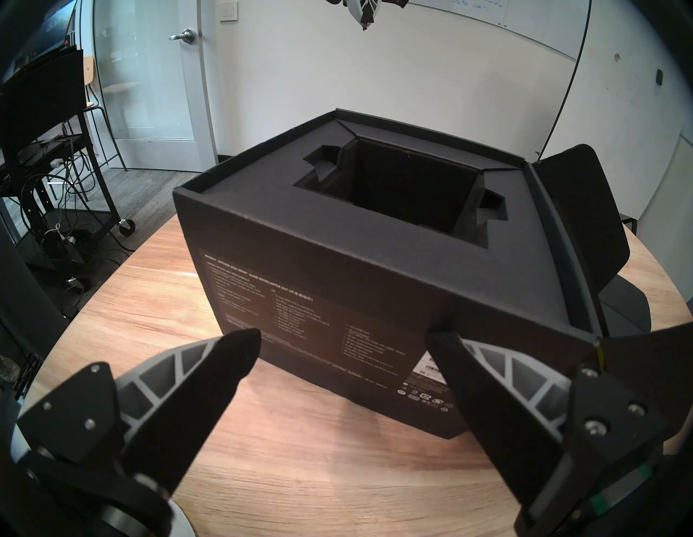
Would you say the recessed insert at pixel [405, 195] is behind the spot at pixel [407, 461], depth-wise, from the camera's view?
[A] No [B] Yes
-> [B] Yes
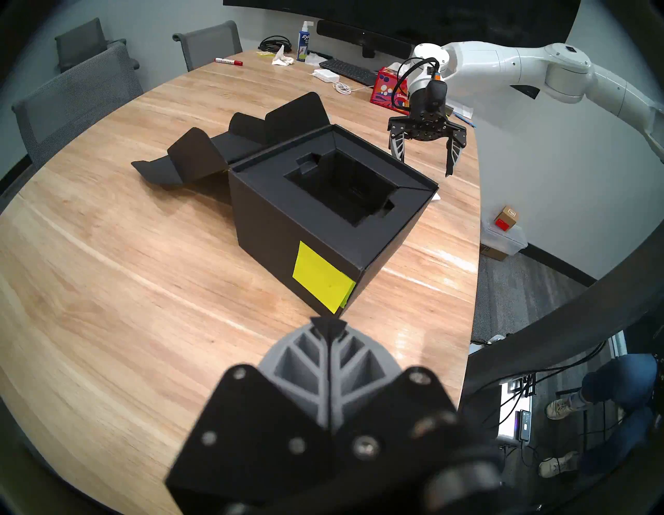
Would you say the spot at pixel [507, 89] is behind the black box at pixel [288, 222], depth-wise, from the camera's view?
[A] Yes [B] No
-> [A] Yes
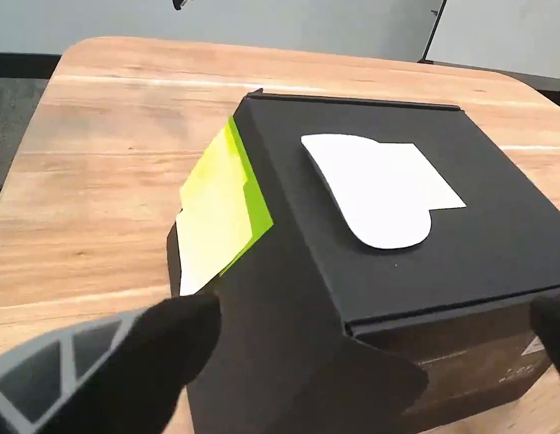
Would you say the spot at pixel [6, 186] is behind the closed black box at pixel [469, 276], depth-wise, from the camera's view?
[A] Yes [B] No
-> [A] Yes
